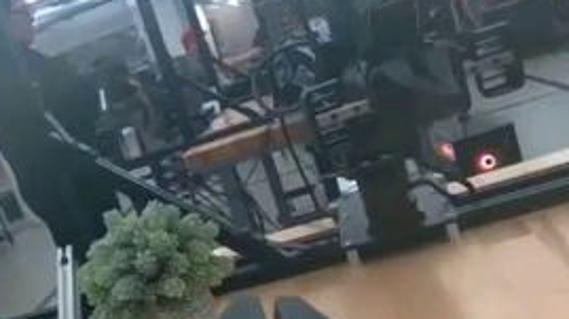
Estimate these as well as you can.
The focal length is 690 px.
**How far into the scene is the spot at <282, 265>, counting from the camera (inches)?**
30.5in

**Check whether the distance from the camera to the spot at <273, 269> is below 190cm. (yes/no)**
yes

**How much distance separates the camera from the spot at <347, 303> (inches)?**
25.8in

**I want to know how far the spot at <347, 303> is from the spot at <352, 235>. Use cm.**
13.0cm

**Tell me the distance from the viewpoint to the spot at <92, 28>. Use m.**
4.058m

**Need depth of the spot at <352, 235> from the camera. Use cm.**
77.5cm

